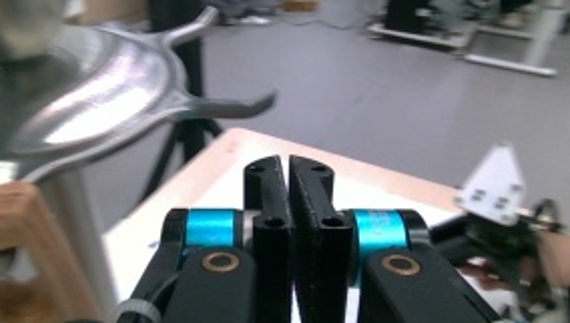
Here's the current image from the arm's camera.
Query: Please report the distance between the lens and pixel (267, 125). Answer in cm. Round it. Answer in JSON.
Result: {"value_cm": 219}
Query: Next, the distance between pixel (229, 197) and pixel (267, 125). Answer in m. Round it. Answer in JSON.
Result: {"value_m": 1.52}
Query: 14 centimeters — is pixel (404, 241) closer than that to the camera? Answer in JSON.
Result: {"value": true}
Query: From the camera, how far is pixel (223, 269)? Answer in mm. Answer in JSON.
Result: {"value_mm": 69}
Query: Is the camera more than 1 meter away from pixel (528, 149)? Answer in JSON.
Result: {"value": true}
